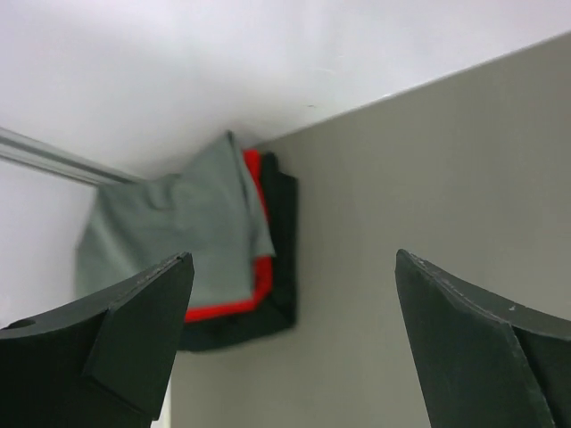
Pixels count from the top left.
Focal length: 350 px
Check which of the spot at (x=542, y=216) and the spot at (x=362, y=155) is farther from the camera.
The spot at (x=362, y=155).

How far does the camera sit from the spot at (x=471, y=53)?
About 14.9 inches.

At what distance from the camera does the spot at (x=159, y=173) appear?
About 23.1 inches.

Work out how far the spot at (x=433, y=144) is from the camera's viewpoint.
About 15.5 inches.

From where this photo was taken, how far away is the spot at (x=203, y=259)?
About 15.4 inches.

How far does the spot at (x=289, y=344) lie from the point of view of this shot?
About 16.7 inches.

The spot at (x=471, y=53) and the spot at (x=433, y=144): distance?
About 4.1 inches.

